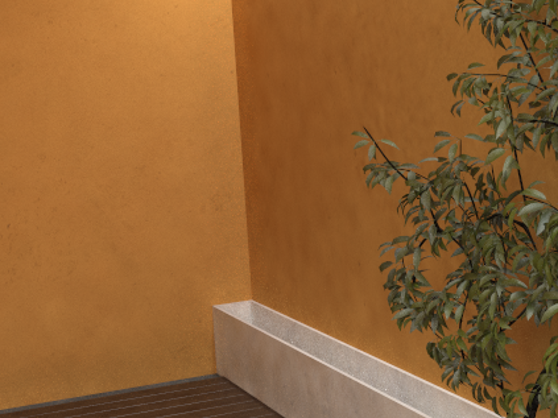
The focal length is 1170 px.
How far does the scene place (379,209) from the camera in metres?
5.31

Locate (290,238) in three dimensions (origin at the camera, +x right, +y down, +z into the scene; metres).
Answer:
(0.06, 0.15, 6.31)

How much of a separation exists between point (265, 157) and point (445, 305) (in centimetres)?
275

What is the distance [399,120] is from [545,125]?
1.28 metres

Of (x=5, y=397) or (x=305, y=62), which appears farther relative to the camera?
(x=5, y=397)

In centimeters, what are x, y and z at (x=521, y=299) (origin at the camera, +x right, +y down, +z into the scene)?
(79, 29, 390)

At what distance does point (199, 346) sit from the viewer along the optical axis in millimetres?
6865

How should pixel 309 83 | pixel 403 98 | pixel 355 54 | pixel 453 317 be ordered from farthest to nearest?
pixel 309 83 > pixel 355 54 > pixel 403 98 > pixel 453 317

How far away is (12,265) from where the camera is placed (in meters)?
6.39

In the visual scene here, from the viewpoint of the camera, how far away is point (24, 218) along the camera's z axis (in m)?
6.39

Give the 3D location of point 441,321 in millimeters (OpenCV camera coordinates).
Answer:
(553, 380, 4062)

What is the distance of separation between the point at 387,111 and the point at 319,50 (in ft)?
2.35

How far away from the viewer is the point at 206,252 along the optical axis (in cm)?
683

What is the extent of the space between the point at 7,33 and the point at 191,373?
7.28 ft

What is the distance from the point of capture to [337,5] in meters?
5.47

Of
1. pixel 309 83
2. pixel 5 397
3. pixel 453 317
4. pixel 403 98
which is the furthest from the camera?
pixel 5 397

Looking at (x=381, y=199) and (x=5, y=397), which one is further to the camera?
(x=5, y=397)

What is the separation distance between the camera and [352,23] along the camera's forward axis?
5.33 m

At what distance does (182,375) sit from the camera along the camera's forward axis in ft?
22.4

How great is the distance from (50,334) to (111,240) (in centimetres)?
61

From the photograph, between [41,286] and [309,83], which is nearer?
[309,83]

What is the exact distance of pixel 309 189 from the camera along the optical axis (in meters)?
6.01

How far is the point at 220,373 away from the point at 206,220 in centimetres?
89
